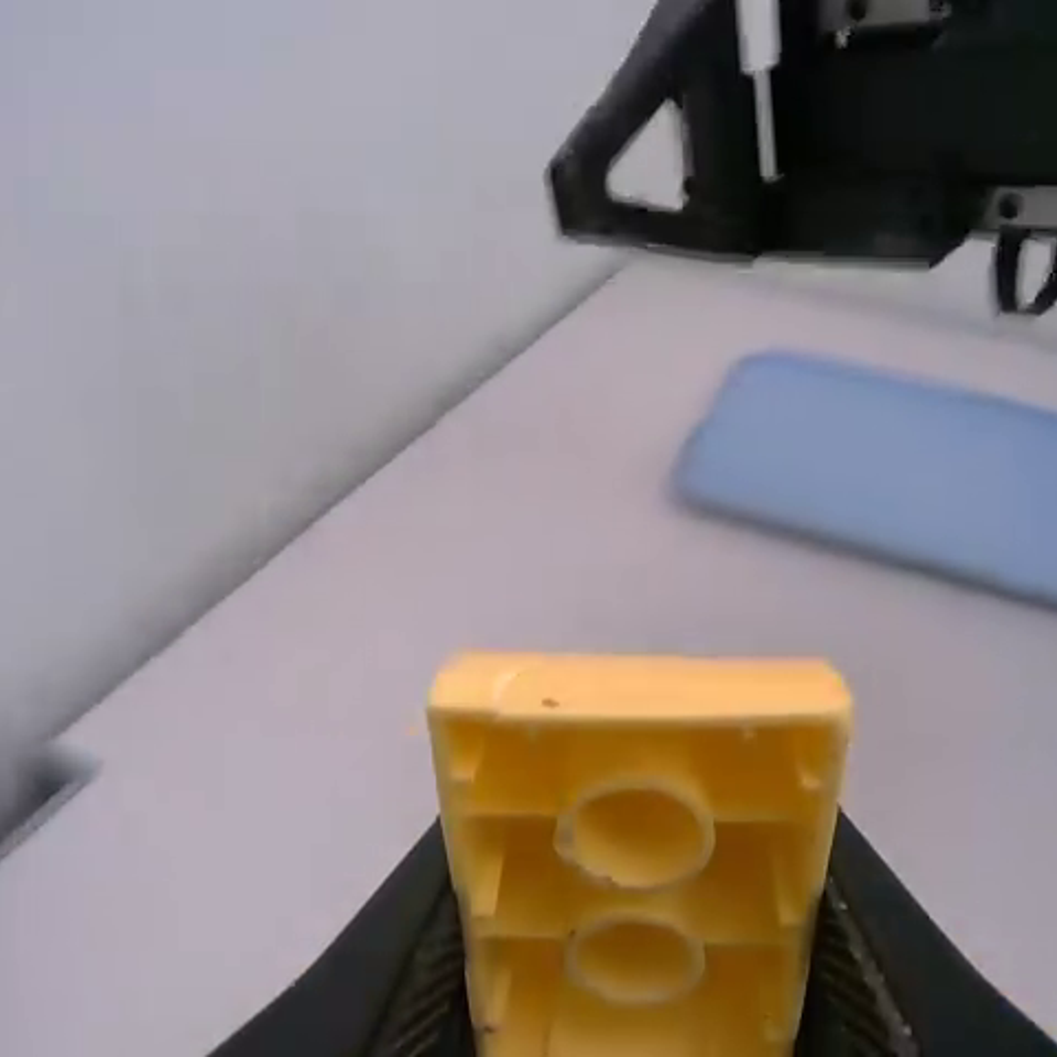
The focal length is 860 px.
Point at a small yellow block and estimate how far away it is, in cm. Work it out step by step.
Location: (639, 804)
Edge pixels: (448, 855), (826, 855)
Apparent size = 826 - 448 = 378 px
True size: about 3.2 cm
Distance from the camera = focal length * true size / apparent size = 860 * 3.2 / 378 = 7.3 cm
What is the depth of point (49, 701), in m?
0.399
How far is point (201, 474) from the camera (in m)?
0.450
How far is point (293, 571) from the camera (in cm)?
49.1
